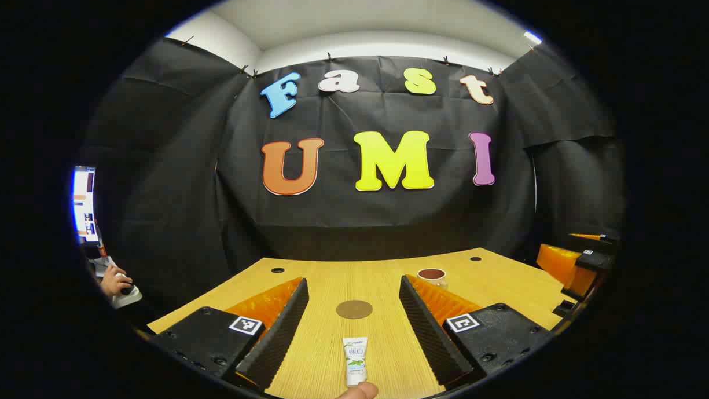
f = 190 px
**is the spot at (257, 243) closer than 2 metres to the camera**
yes

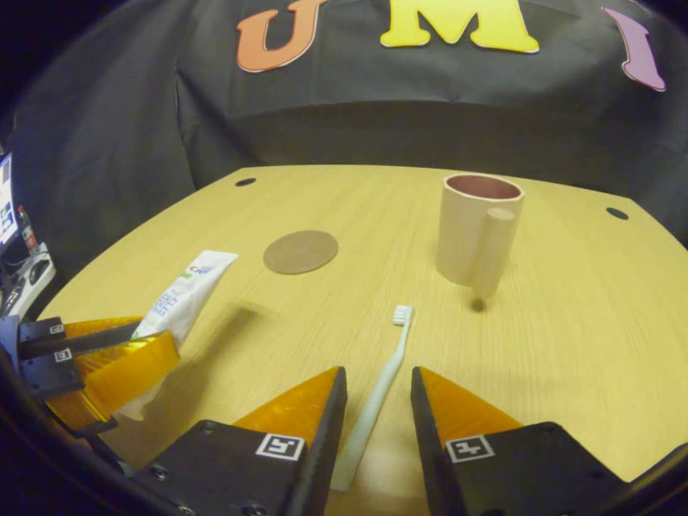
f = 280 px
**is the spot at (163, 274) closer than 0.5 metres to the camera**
yes

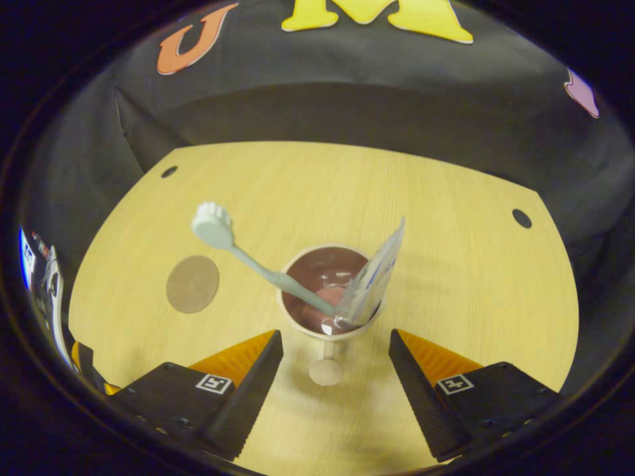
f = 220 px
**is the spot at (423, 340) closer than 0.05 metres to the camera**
no

